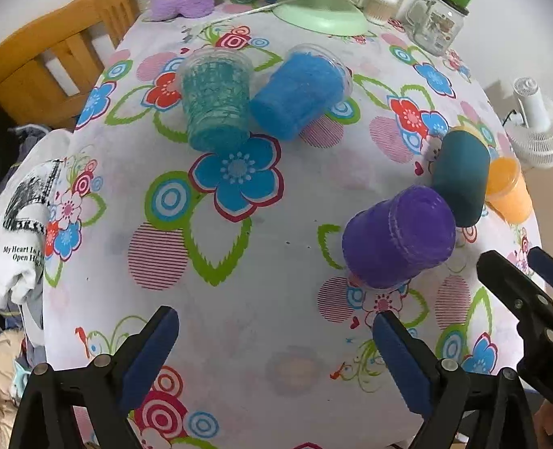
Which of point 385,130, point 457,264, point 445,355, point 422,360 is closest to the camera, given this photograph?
point 422,360

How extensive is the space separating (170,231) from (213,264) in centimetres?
4.9

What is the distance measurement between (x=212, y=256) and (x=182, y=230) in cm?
3.5

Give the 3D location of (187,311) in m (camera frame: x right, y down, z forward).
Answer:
(-0.071, 0.070, 0.182)

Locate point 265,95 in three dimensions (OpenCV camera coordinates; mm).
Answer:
(-9, -109, 189)

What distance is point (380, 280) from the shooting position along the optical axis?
17.5cm

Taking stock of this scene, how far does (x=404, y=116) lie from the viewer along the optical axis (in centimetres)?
26.6

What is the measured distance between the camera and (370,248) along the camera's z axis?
0.520 ft

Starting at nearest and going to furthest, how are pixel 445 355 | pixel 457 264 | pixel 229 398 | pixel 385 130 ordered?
pixel 229 398 < pixel 445 355 < pixel 457 264 < pixel 385 130

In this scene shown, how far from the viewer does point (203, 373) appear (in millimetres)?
168

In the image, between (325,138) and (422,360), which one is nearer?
(422,360)

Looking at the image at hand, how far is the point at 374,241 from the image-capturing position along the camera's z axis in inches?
6.03

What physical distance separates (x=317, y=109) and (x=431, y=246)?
150 millimetres

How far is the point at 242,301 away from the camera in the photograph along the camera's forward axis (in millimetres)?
189

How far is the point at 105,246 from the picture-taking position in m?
0.190

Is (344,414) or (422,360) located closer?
(422,360)

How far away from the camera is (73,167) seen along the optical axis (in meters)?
0.210

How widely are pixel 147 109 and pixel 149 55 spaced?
0.129 metres

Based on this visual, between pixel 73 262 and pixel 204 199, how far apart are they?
0.149 m

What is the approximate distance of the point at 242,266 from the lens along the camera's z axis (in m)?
0.197

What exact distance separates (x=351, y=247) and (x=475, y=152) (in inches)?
7.19

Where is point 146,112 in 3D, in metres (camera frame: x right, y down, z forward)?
(-0.148, -0.131, 0.236)

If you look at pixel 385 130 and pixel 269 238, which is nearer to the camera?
pixel 269 238
